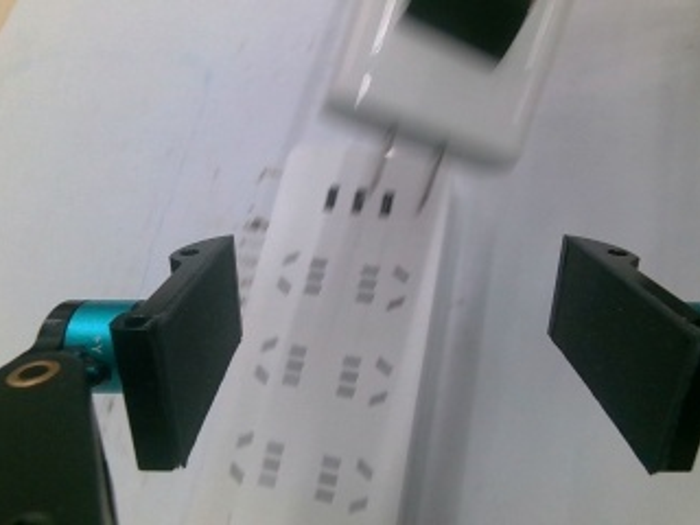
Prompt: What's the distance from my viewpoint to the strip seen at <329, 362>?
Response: 20.9 cm.

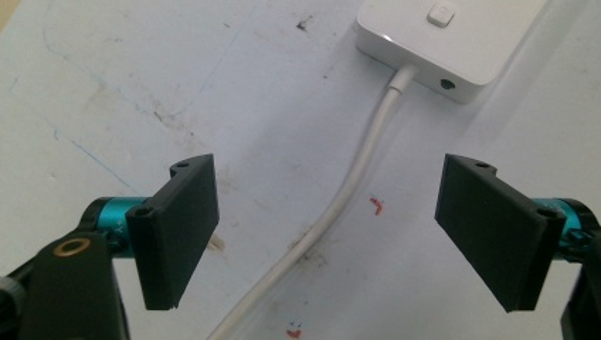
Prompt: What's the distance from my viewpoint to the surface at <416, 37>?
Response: 17.3 cm.

